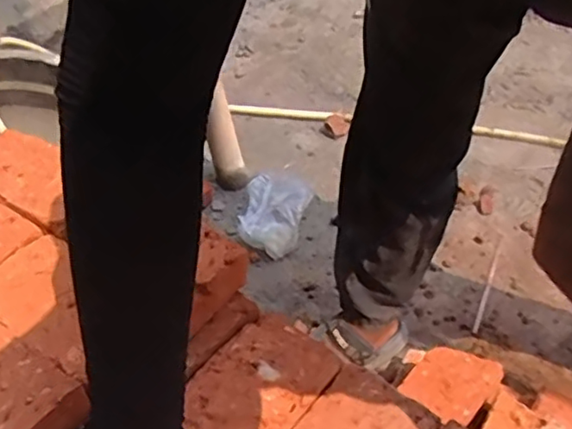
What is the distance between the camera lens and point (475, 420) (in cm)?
92.9

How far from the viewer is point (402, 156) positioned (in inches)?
31.98

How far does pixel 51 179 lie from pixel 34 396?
0.311m

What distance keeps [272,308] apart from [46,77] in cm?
82.8

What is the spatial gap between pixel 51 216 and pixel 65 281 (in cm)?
10.8

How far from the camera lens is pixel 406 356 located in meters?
1.122

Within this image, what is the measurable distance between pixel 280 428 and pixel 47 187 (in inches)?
15.64

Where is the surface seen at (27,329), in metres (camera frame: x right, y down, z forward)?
(-0.245, 0.108, 0.579)

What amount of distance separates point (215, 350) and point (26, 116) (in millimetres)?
1120

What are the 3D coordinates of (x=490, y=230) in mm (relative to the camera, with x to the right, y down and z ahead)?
(462, 37, 1403)

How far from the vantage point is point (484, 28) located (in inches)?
28.25

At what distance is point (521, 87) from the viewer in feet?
5.836

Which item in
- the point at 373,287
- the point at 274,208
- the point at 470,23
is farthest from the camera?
the point at 274,208

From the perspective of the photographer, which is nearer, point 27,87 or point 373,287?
point 373,287

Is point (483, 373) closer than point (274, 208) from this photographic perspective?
Yes

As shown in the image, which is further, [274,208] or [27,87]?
[27,87]

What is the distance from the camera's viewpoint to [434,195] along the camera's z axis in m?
0.897

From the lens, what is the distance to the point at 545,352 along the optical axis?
46.20 inches

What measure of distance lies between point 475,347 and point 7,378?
891 millimetres

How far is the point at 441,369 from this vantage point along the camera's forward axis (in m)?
0.957

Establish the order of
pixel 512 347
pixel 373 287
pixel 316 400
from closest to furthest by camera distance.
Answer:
pixel 316 400 < pixel 373 287 < pixel 512 347

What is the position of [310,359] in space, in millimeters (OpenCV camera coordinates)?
(23, 141, 601)

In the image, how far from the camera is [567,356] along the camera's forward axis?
1.160 meters
